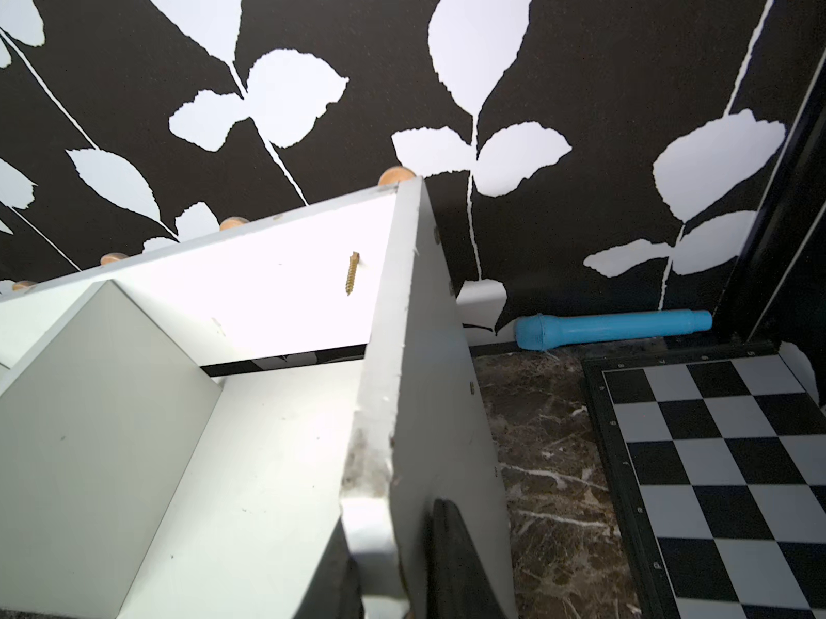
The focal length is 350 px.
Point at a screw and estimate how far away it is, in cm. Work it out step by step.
Position in the image: (355, 256)
Endpoints: (348, 295), (355, 252)
Apparent span = sqrt((355 - 348)**2 + (295 - 252)**2) = 44 px
Real span ~ 2.0 cm
Depth = focal length * real span / apparent span = 350 * 2.0 / 44 = 15.9 cm
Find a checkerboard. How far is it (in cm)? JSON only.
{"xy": [758, 519], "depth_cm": 28.0}
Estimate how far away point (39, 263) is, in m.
0.548
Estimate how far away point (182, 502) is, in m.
0.219
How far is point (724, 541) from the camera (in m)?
0.279
